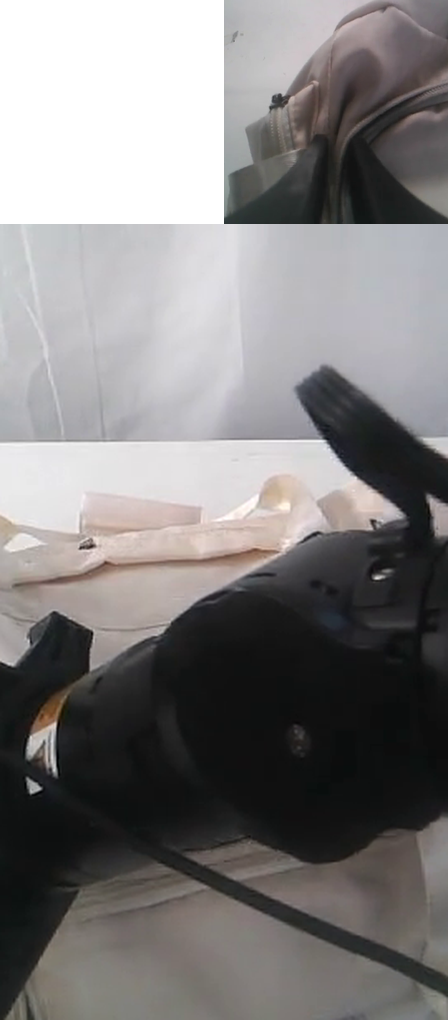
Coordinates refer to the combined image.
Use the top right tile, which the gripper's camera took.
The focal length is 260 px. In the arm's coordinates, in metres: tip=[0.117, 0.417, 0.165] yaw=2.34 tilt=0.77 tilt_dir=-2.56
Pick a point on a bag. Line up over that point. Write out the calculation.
Bag: at (407, 51)
Where the gripper would land: (307, 175)
Offset right in the picture ≈ 0.035 m
Offset up in the picture ≈ 0.053 m
Picture right, in the arm's axes = (cos(yaw), sin(yaw)) = (cos(2.34), sin(2.34)) = (-0.696, 0.718)
Picture up, in the arm's axes = (-sin(yaw), cos(yaw)) = (-0.718, -0.696)
Move = offset right × picture right + offset up × picture up = 0.035 × (-0.696, 0.718) + 0.053 × (-0.718, -0.696) = (-0.062, -0.012) m
Goal = tip + move = (0.117, 0.417) + (-0.062, -0.012) = (0.055, 0.405) m
Length of the move = √((-0.062)² + (-0.012)²) = 0.063 m
Lined up before moving (within 0.02 m)? 0.063 ≥ 0.02, so no
